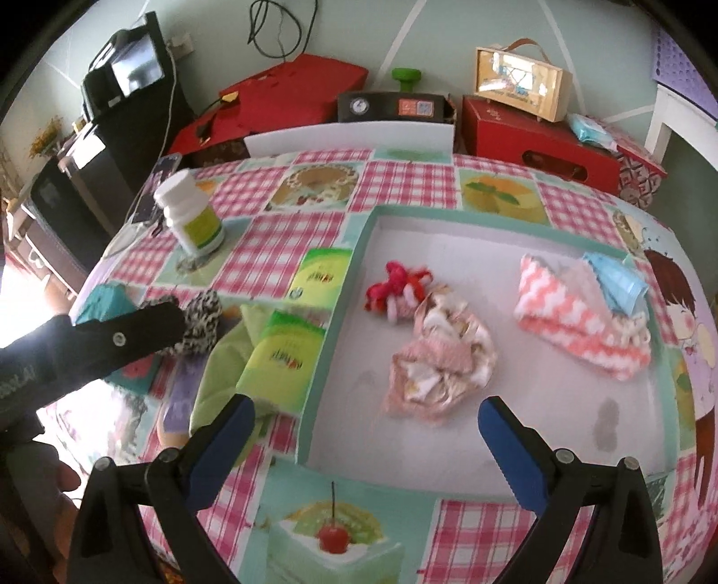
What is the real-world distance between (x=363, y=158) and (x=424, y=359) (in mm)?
328

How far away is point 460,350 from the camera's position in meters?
0.159

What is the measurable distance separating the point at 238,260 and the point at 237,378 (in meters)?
0.152

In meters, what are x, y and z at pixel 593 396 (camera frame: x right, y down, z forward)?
(0.180, 0.062, 0.153)

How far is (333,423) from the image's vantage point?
0.571 ft

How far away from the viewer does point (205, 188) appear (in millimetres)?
390

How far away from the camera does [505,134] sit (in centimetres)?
36.5

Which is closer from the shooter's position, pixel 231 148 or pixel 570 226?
pixel 570 226

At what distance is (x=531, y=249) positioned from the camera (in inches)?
9.36

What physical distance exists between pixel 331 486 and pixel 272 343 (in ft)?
0.331

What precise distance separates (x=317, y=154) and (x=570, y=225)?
384 millimetres

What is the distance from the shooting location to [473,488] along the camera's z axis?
0.140 meters

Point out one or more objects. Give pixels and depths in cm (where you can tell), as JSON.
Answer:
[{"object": "pink chevron towel", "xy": [579, 324], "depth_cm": 14.6}, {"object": "pink floral cloth", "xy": [440, 359], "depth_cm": 15.8}, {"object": "blue cloth", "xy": [615, 282]}, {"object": "red scrunchie", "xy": [395, 287], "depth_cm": 19.6}, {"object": "shallow tray", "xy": [355, 344], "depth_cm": 20.4}, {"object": "wooden case", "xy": [520, 85]}]

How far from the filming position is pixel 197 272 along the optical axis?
0.917 ft

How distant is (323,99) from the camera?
1.217 ft

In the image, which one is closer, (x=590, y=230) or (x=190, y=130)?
(x=590, y=230)

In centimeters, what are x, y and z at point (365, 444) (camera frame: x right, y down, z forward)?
(0.1, 8.2, 16.5)
